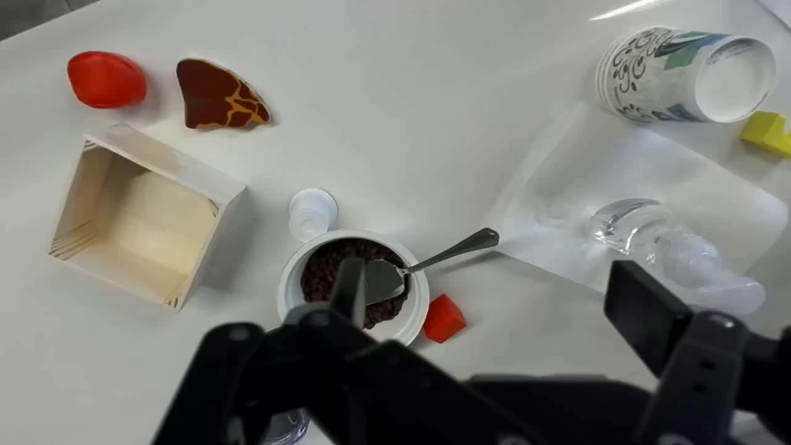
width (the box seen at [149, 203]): 14 centimeters
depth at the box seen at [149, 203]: 48 centimeters
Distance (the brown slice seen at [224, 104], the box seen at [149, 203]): 14 centimeters
